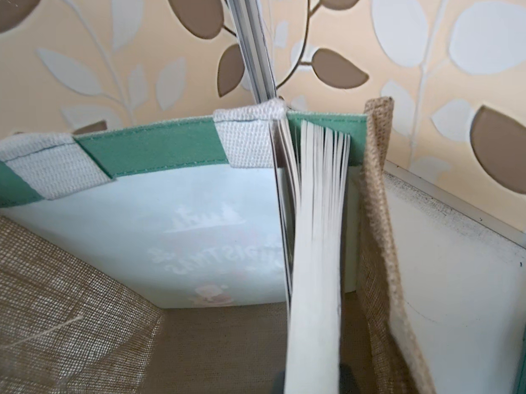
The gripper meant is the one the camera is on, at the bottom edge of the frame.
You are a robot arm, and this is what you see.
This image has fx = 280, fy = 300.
- how far left or right do the fingers have to go to be in line with the canvas bag seen at <55, 380>
Give it in m. Number only. Count right as positive.
= -0.199
- how far forward along the gripper's pointing direction is the canvas bag seen at <55, 380> relative to the finger tips
Give it in m. Number only.
= 0.085
